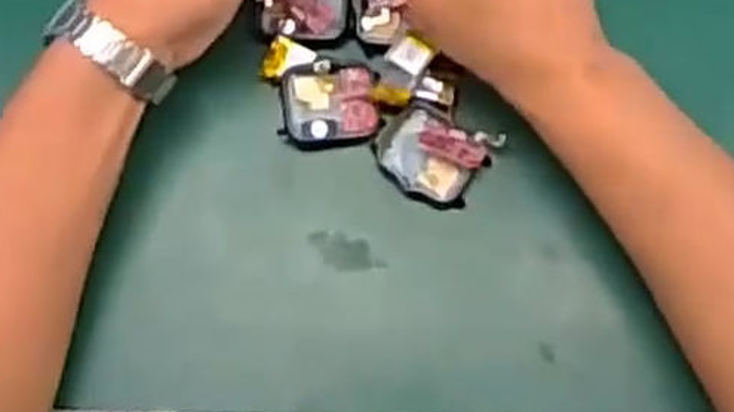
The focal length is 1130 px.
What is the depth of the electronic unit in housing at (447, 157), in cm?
51.2
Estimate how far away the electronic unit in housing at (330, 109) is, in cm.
51.9
